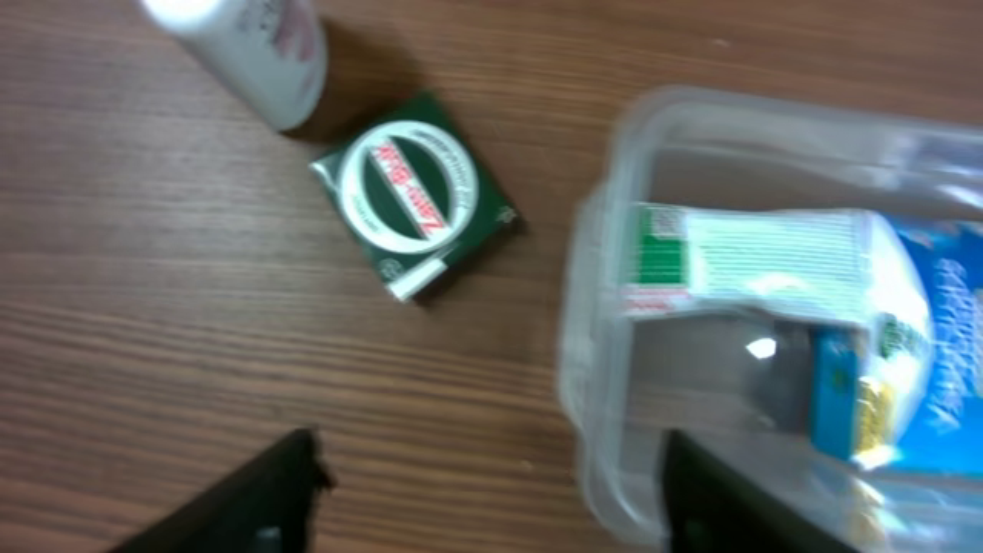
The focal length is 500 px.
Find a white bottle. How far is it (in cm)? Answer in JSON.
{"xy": [254, 39], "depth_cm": 16.8}
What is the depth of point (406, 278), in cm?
21.7
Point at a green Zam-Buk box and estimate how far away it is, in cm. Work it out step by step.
Location: (418, 198)
Opposite edges: (368, 131), (459, 260)
Size in pixels = √((459 - 368)² + (260 - 131)²) = 158 px
Real size ≈ 7.0 cm
Depth = focal length · real size / size in pixels = 500 · 7.0 / 158 = 22.2 cm
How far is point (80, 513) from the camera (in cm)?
22.1
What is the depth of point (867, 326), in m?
0.21
